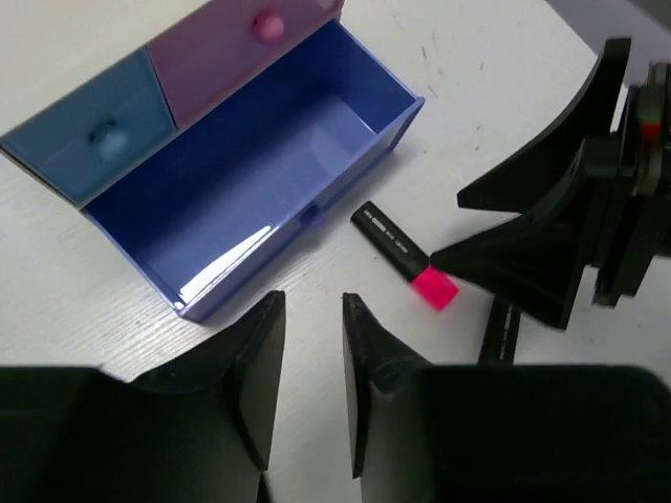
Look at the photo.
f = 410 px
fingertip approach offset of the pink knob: 173 millimetres
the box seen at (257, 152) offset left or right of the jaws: 55 millimetres to the left
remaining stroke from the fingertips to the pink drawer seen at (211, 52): 148 millimetres
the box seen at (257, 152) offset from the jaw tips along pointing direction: 205 millimetres
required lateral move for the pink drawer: Left
